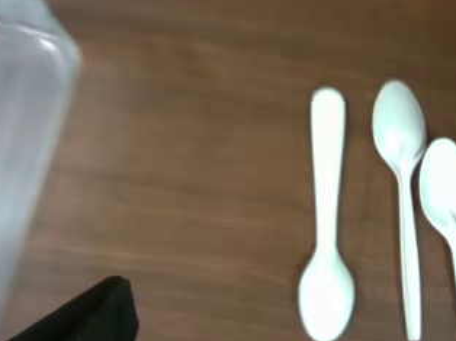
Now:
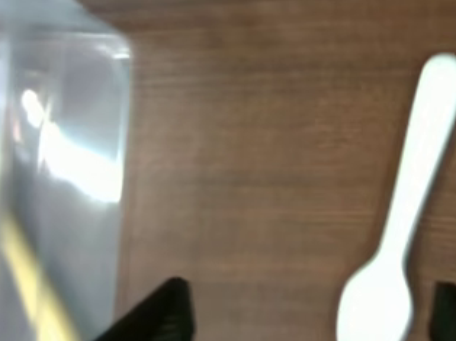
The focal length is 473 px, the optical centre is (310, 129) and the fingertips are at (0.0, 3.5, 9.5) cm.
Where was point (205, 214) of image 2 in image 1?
[119, 207]
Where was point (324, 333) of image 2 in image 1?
[215, 320]
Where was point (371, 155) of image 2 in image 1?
[272, 178]
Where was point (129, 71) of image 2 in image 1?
[74, 73]
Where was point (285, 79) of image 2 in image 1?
[210, 105]
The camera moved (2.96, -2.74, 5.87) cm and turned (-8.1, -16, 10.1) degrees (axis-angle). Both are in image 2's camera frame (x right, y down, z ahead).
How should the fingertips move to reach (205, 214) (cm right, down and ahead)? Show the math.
In image 1: (119, 207)
Lens distortion: small
With the camera's turn undone = (119, 207) rotated by (8.1, 16, -10.1) degrees = (271, 155)
Shift in x = 271 - 205 = 66 px
Pixels from centre = 271 - 310 = -39 px
Depth = (focal length * move right - pixels from centre * move ahead) / shift = (473 * 2.96 - (-39) * 5.87) / 66 = (1400.08 - (-228.93)) / 66 = 1629.01 / 66 = 24.7 cm
Right of the camera = (x - centre x) * depth / focal length = (205 - 310) * 24.7 / 473 = -5.5 cm
Down from the camera = (y - centre y) * depth / focal length = (214 - 129) * 24.7 / 473 = 4.4 cm
From the fingertips = (right, down, depth) - fingertips = (-5.5, 4.4, 24.7) - (0.0, 3.5, 9.5) = (-5.5, 0.9, 15.2) cm
Is that point where the fingertips would close? no
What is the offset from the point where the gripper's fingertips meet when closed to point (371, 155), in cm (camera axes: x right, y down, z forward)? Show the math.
In image 1: (272, 178)
Lens distortion: small
With the camera's turn undone = (272, 178) rotated by (8.1, 16, -10.1) degrees = (408, 105)
Shift in y = 105 - 155 = -50 px
Pixels from centre = 105 - 129 = -24 px
Depth = (focal length * move down - pixels from centre * move ahead) / shift = (473 * (-2.74) - (-24) * 5.87) / (-50) = (-1296.02 - (-140.88)) / (-50) = -1155.14 / (-50) = 23.1 cm
Right of the camera = (x - centre x) * depth / focal length = (371 - 310) * 23.1 / 473 = 3.0 cm
Down from the camera = (y - centre y) * depth / focal length = (155 - 129) * 23.1 / 473 = 1.3 cm
From the fingertips = (right, down, depth) - fingertips = (3.0, 1.3, 23.1) - (0.0, 3.5, 9.5) = (3.0, -2.2, 13.6) cm
Is that point where the fingertips would close? no
